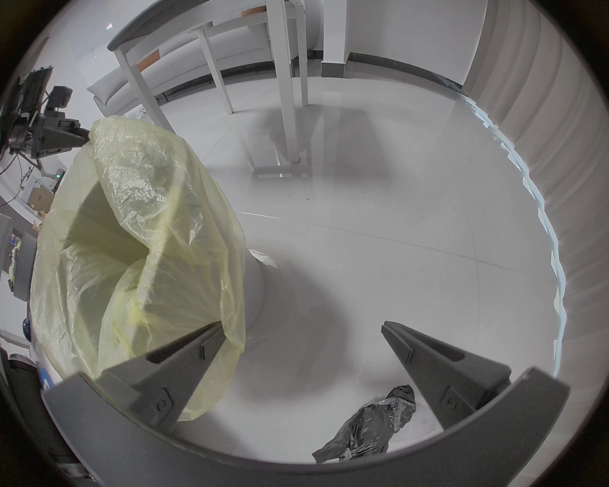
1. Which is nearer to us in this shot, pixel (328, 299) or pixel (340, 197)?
pixel (328, 299)
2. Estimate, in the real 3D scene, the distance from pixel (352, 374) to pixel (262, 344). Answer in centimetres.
16.1 cm
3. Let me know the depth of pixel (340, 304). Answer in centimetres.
26.9 cm
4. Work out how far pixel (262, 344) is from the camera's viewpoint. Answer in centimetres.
25.0 cm
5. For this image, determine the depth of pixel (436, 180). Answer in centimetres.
36.7 cm
